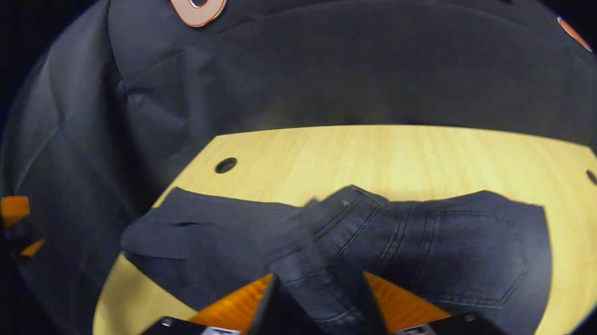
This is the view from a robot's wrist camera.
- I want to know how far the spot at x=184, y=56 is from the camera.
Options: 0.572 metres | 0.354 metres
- 0.354 metres
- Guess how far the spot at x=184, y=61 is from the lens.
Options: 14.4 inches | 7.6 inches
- 14.4 inches
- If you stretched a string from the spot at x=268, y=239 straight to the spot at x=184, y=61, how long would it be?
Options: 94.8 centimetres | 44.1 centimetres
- 44.1 centimetres
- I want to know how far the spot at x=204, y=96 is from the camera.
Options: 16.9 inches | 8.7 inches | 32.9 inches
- 16.9 inches
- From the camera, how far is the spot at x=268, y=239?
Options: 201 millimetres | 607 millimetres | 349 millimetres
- 201 millimetres
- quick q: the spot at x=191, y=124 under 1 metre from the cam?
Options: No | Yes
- Yes
